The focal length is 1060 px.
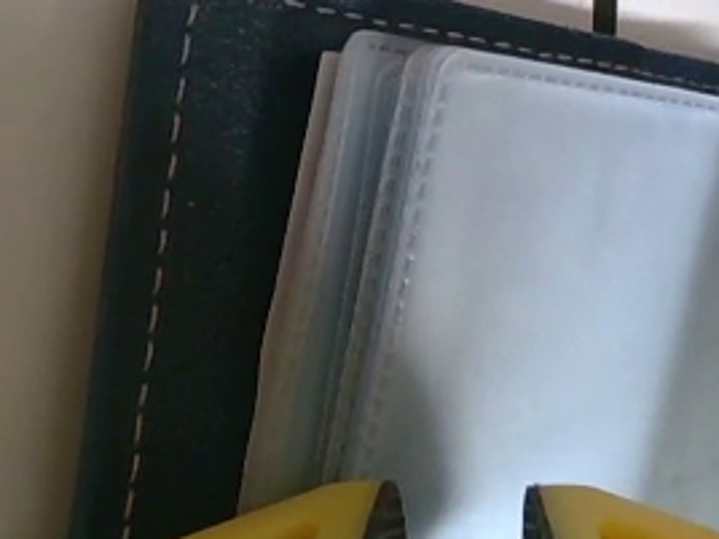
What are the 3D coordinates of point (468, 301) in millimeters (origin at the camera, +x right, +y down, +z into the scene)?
(10, 3, 94)

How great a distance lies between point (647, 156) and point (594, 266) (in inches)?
0.48

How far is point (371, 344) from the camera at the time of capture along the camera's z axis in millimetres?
90

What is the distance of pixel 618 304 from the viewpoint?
0.345ft

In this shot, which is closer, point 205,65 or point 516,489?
point 205,65

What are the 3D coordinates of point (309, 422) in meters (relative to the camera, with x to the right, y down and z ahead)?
(-0.004, 0.013, 0.091)

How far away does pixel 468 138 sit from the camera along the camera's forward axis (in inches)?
3.50

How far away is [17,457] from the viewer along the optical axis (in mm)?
88

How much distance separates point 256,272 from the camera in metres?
0.09

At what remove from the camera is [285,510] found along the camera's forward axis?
0.284ft

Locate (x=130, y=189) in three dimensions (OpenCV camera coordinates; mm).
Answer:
(-18, -6, 84)

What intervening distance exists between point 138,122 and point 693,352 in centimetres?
6.5

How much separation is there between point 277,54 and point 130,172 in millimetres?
15

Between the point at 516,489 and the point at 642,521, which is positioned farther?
the point at 516,489

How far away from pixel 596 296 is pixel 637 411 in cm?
1.6

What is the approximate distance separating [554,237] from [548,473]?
24 millimetres

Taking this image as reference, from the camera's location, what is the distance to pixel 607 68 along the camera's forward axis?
10.8 centimetres

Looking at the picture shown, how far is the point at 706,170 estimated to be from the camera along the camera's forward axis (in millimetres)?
108

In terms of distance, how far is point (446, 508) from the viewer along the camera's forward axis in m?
0.10
